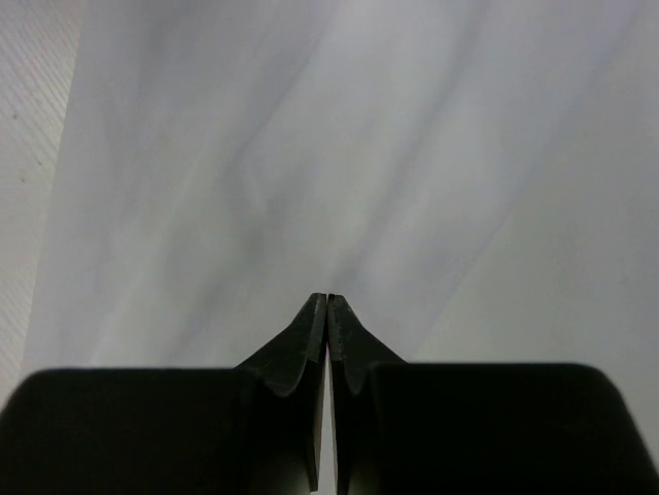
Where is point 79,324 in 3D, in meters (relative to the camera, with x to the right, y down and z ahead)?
(-0.110, 0.035, 0.180)

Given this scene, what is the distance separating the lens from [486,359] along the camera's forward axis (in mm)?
203

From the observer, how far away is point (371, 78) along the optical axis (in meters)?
0.15

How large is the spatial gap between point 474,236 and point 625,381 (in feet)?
0.41

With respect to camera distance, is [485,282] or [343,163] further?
[485,282]

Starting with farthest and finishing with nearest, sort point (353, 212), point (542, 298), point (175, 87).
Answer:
1. point (542, 298)
2. point (353, 212)
3. point (175, 87)

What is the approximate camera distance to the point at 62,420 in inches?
1.22

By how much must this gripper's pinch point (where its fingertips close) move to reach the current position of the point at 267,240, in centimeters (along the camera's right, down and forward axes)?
(-2.5, -2.3, 2.5)

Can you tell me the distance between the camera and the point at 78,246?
16.9 centimetres

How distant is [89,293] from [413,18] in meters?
0.17

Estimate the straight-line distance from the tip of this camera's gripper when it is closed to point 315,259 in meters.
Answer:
0.03

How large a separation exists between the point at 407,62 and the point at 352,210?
0.201 feet

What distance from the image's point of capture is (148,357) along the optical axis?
0.19 m

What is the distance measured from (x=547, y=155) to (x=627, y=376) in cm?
13.4

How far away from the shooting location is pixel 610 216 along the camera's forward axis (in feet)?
0.59

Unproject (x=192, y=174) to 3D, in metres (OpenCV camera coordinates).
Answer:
(-0.054, -0.028, 0.163)

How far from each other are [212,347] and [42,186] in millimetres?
97

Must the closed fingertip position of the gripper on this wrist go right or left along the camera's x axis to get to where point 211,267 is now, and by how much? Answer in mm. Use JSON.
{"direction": "left", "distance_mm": 50}

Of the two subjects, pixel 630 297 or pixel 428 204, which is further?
pixel 630 297

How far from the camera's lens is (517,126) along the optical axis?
0.17 m

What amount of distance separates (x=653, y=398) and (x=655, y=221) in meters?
0.10

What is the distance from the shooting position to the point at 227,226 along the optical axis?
170mm

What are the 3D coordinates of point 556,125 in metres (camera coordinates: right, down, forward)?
(0.095, -0.050, 0.166)

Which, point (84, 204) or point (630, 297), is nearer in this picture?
point (84, 204)

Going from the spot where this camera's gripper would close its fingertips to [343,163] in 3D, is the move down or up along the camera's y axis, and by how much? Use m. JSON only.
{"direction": "up", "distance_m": 0.054}

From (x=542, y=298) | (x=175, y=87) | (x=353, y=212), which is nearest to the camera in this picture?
(x=175, y=87)

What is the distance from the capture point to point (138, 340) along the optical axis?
18.5 cm
